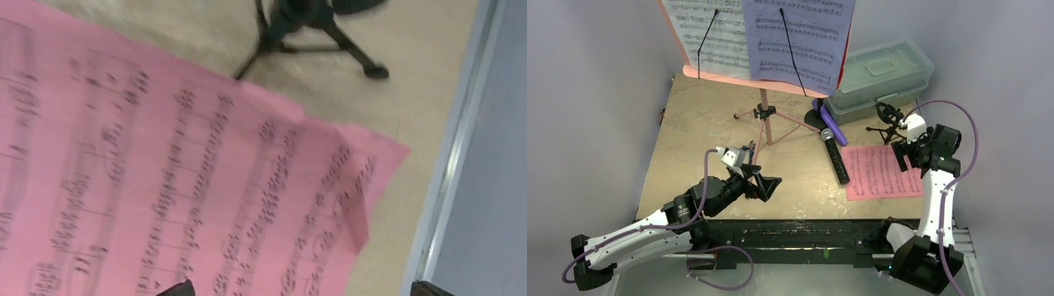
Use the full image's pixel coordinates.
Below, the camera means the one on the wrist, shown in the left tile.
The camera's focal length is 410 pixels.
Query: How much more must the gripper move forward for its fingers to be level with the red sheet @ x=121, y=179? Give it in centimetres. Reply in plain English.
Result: 11.8 cm more.
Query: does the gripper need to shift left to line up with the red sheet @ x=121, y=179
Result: yes
